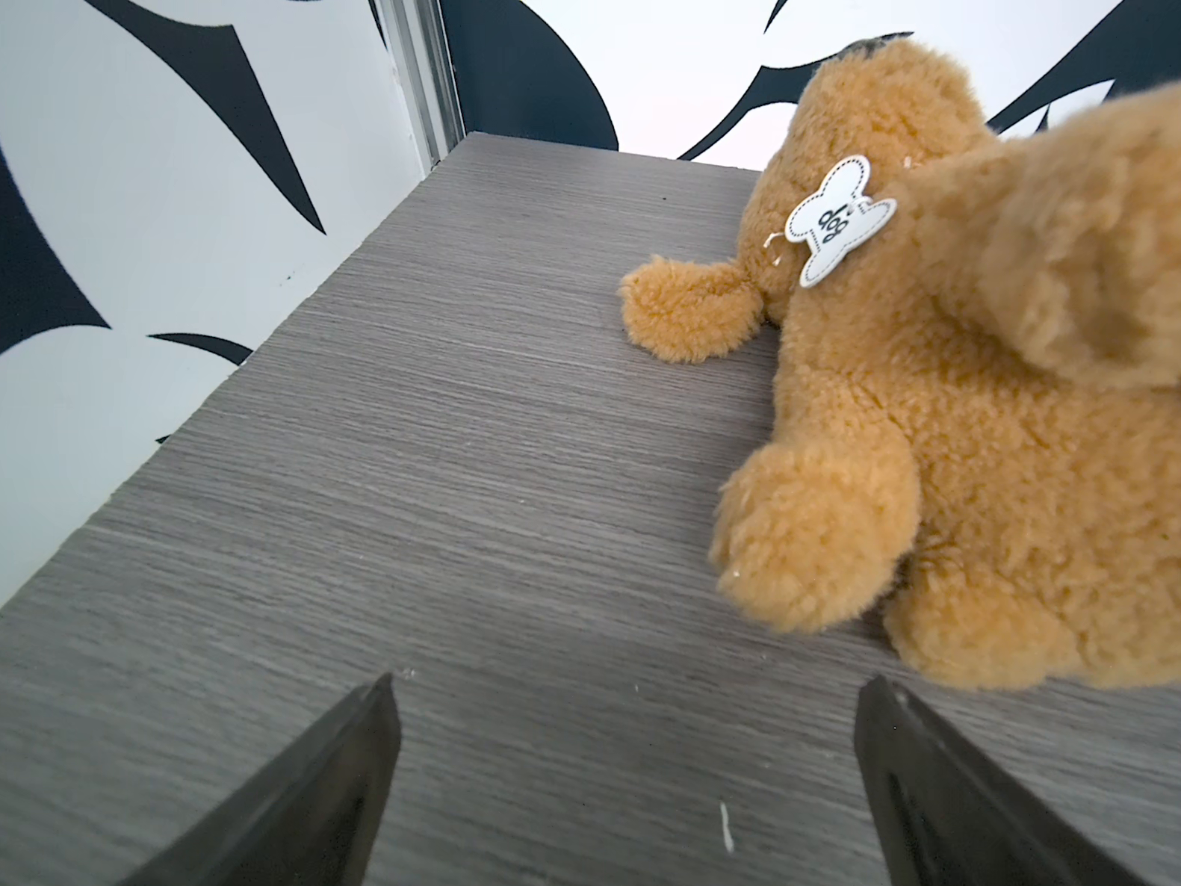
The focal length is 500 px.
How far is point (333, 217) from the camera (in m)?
0.341
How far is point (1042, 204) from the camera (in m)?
0.082
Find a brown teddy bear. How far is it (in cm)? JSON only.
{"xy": [1014, 466], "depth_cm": 13.0}
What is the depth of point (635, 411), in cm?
22.9
